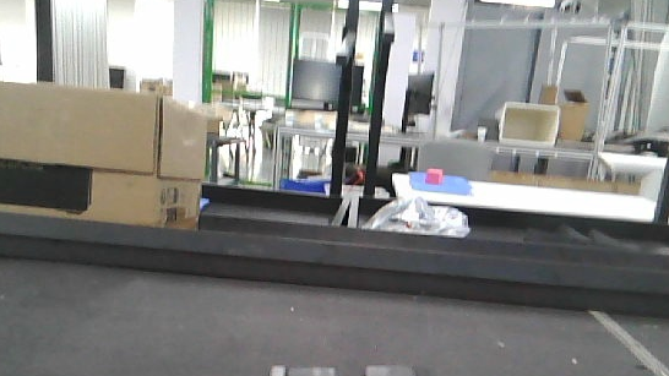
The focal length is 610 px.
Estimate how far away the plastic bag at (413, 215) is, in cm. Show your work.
Real span ≈ 27.6 cm
Edges: (377, 212), (467, 220)
Span in pixels = sqrt((467 - 377)^2 + (220 - 212)^2) = 90 px
Distance = focal length * real span / span in pixels = 610 * 27.6 / 90 = 187.1 cm
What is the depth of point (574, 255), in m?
1.25
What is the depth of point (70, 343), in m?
0.77
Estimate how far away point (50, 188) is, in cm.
102.9
